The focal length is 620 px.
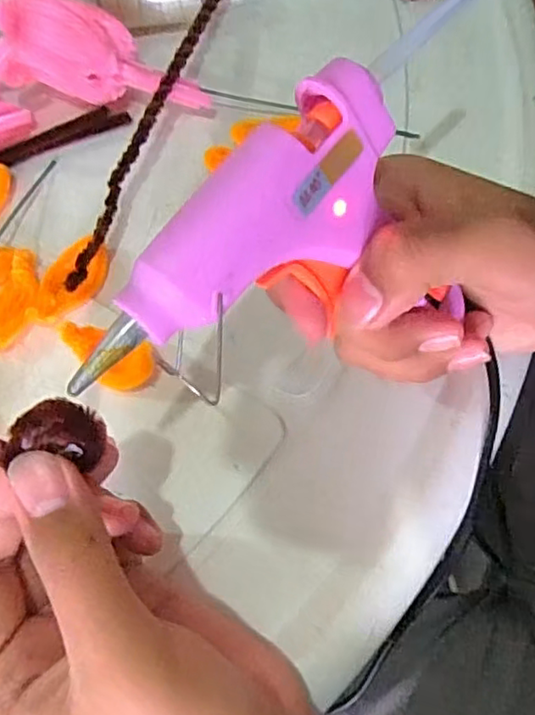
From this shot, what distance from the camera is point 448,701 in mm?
338

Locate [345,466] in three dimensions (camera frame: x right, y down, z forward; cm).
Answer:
(3.2, 4.5, 26.6)

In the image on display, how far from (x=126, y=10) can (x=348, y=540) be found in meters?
0.32

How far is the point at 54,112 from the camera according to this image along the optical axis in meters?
0.36

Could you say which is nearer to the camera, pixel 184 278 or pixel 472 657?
pixel 184 278

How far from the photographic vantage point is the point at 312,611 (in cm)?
24.4

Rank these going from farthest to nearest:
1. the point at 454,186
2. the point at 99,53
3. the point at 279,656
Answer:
the point at 99,53 > the point at 279,656 > the point at 454,186

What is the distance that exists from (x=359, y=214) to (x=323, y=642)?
0.16m

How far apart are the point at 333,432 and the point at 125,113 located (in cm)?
21.3

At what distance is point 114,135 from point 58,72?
0.04m

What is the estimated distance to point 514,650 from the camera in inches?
13.85

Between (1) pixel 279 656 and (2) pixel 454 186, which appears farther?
(1) pixel 279 656

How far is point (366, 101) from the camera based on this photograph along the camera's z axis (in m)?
0.18

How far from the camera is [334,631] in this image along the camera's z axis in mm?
241

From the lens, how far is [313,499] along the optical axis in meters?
0.26

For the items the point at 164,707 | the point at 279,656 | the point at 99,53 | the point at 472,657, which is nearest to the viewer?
the point at 164,707

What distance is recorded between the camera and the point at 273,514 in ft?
0.85

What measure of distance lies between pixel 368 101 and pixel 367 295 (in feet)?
0.19

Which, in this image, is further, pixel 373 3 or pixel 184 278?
pixel 373 3

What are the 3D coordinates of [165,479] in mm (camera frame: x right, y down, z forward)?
(-44, 52, 269)

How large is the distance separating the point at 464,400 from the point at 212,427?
107 mm

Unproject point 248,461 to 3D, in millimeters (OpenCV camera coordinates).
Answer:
(-8, 44, 270)

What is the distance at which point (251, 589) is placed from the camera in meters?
0.25
